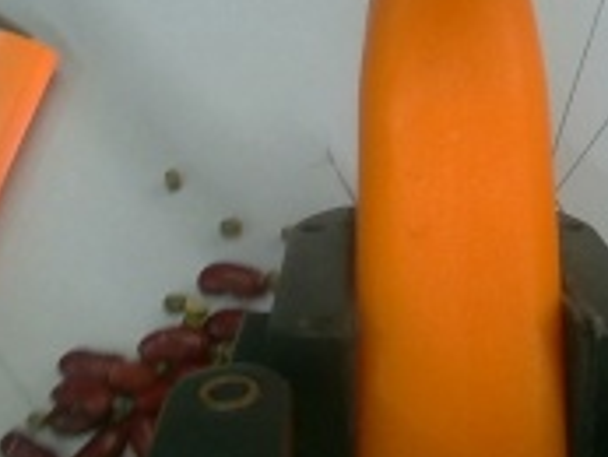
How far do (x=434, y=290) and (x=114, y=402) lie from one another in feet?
0.38

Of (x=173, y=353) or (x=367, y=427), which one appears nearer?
(x=367, y=427)

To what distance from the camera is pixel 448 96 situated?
0.09 meters

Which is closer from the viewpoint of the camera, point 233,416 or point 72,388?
point 233,416

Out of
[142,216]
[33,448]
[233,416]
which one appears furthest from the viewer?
[142,216]

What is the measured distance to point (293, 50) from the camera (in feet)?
0.71

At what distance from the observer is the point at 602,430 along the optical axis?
0.07m

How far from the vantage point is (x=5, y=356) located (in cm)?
18.7

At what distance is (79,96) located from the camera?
214 mm

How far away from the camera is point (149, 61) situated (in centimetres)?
21.7

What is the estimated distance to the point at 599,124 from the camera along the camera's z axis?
0.20 meters

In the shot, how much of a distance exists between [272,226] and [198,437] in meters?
0.13

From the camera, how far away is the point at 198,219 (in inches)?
7.79

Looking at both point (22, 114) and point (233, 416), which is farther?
point (22, 114)

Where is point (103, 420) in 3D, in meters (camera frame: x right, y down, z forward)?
(-0.045, 0.043, 0.176)

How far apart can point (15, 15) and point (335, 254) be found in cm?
17.0

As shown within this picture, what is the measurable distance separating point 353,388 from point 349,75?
0.481ft

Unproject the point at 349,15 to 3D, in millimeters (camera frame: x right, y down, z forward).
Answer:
(14, -61, 221)

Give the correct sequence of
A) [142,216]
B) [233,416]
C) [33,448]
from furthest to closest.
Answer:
1. [142,216]
2. [33,448]
3. [233,416]

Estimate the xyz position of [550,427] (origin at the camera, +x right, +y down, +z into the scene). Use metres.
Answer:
(0.025, 0.020, 0.077)

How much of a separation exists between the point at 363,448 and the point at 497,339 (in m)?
0.02

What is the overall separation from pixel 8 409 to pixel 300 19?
128 mm

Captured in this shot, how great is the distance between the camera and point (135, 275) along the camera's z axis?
193mm
